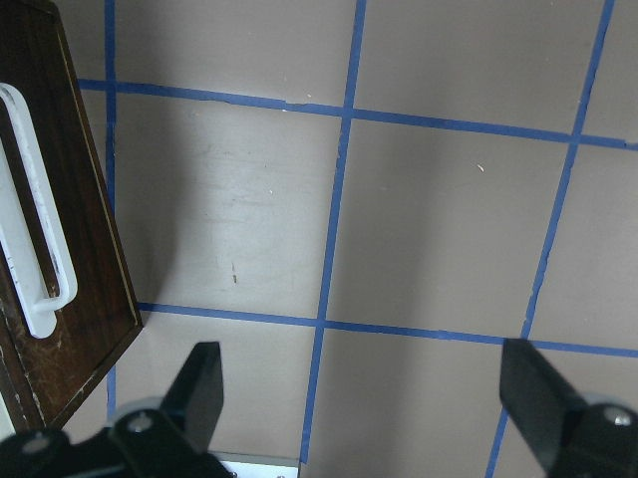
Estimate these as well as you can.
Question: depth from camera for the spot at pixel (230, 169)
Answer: 19.2 in

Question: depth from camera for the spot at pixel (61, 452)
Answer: 3.7 in

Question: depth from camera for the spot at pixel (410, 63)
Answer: 18.2 in

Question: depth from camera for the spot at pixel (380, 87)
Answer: 18.4 in

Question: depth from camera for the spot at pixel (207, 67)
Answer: 18.1 in

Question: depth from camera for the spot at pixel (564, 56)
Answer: 18.2 in

